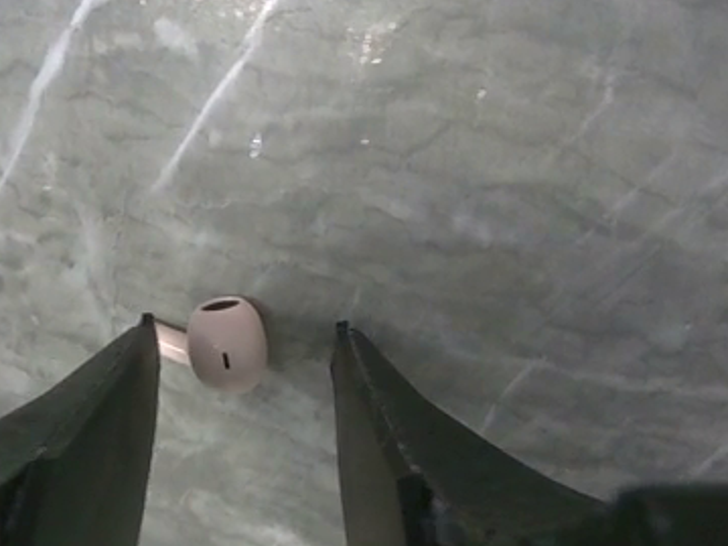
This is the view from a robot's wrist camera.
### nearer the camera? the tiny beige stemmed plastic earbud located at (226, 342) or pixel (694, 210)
Checking the tiny beige stemmed plastic earbud located at (226, 342) against pixel (694, 210), the one with less depth is pixel (694, 210).

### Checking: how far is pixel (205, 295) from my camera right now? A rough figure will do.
The distance from the camera to pixel (205, 295) comes out to 16 cm.

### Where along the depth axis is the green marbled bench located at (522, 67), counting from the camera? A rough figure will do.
The distance from the camera to the green marbled bench located at (522, 67) is 12 cm.

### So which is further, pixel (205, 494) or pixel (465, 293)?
Of pixel (205, 494) and pixel (465, 293), the one farther from the camera is pixel (205, 494).

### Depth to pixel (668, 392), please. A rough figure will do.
Relative to the camera, pixel (668, 392) sits at a depth of 14 cm.

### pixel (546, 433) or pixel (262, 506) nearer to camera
Weighing pixel (546, 433) against pixel (262, 506) for camera distance, the nearer is pixel (546, 433).

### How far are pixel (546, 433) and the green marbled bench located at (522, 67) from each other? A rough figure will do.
The actual distance between pixel (546, 433) and the green marbled bench located at (522, 67) is close to 7 cm.

